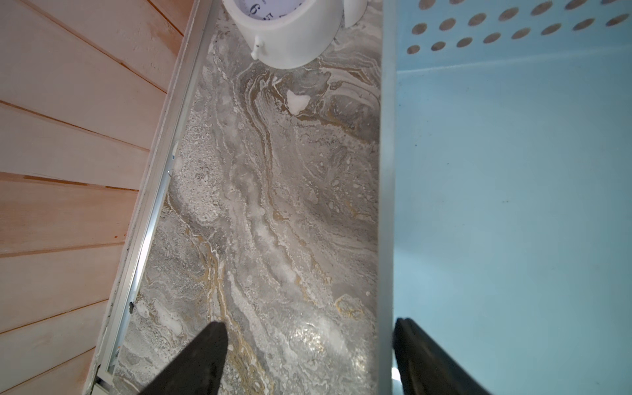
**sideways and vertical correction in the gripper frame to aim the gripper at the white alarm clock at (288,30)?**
Move the gripper 1.5 centimeters left and 11.8 centimeters up.

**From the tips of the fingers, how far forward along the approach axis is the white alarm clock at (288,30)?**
Approximately 12.4 centimeters.

